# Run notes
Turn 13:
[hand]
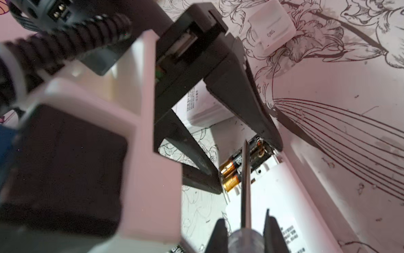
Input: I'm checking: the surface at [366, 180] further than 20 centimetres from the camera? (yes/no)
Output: No
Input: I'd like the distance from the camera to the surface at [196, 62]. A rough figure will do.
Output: Depth: 12 centimetres.
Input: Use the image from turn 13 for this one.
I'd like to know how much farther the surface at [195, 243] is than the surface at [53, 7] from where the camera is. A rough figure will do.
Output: Just about 7 centimetres.
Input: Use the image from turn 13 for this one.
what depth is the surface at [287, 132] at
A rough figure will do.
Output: The surface at [287, 132] sits about 17 centimetres away.
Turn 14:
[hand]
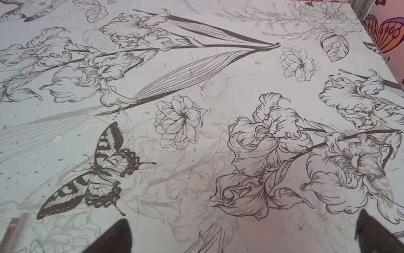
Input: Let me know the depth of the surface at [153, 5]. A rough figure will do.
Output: Around 37 centimetres.
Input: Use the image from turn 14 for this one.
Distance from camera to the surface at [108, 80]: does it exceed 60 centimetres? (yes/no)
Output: No
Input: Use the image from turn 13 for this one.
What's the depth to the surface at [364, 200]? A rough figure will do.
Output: Its depth is about 12 centimetres.
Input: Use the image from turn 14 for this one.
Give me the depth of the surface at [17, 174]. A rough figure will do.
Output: 24 centimetres or so.
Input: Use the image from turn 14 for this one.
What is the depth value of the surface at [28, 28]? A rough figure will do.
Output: I'd say 34 centimetres.
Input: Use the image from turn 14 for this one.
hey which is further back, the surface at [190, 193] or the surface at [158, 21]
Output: Probably the surface at [158, 21].
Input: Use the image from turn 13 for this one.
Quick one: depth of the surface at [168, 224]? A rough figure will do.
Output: 7 centimetres or so.
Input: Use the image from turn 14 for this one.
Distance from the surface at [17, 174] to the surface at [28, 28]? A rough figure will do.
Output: That's roughly 20 centimetres.
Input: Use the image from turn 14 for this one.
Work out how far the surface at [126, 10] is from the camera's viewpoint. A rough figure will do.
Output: It's 36 centimetres away.
